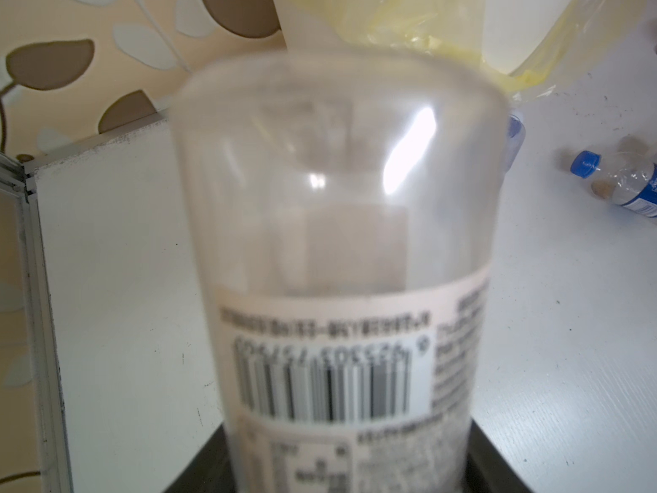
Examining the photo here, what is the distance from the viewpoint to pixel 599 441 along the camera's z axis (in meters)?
0.292

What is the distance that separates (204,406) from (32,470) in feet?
0.682

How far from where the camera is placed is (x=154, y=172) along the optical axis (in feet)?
1.440

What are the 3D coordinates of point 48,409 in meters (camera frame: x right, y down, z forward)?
(-0.342, 0.188, 0.376)

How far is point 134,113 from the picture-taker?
480mm

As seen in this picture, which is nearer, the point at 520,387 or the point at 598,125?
the point at 520,387

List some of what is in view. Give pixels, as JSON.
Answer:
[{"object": "clear plastic bottle", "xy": [340, 255]}]

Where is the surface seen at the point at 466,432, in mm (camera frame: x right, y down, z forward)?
(35, 43, 68)

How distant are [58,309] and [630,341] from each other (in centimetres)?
72.3

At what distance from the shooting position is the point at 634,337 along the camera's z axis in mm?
314

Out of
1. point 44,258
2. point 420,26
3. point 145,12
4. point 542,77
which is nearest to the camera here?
point 420,26

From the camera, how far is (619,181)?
323 millimetres

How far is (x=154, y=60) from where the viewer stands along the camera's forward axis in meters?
0.422

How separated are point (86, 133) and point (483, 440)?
2.047 ft

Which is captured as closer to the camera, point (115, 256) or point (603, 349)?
point (603, 349)

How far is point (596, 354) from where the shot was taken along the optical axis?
1.031ft

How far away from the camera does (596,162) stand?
0.334 m

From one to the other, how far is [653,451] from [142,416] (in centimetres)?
58.0
